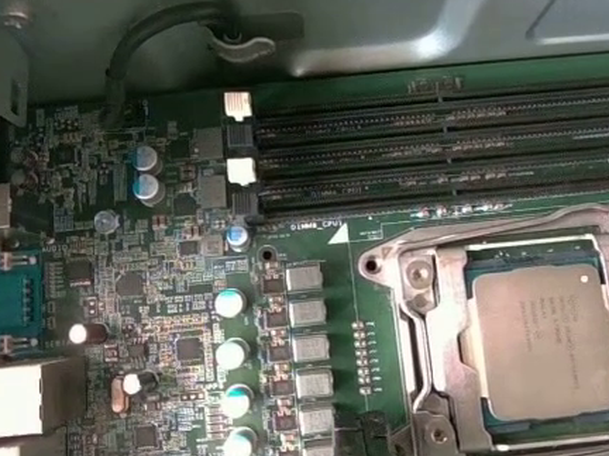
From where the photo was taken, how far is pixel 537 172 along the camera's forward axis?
175mm

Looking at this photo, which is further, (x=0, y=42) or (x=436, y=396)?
(x=436, y=396)

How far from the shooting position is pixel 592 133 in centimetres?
17.6

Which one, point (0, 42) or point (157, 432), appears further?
point (157, 432)

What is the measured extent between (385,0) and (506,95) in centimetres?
5.5

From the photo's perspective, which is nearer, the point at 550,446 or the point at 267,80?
the point at 550,446

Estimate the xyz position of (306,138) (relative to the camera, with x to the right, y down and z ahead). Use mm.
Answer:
(1, -29, 178)

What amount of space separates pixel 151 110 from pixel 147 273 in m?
0.05

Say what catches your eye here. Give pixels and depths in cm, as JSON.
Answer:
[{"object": "seated cpu", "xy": [534, 338], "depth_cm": 16.2}]

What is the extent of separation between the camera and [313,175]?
0.18 meters

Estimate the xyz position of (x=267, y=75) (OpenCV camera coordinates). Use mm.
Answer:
(-12, -51, 185)

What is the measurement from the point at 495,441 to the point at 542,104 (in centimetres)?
10.6

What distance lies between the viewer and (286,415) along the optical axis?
16.7 centimetres

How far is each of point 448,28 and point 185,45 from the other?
79 mm

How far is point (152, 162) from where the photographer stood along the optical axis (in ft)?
0.56

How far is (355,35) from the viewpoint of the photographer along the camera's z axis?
0.558 ft

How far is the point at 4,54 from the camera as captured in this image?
13.6 centimetres

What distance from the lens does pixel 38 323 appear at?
0.562 ft
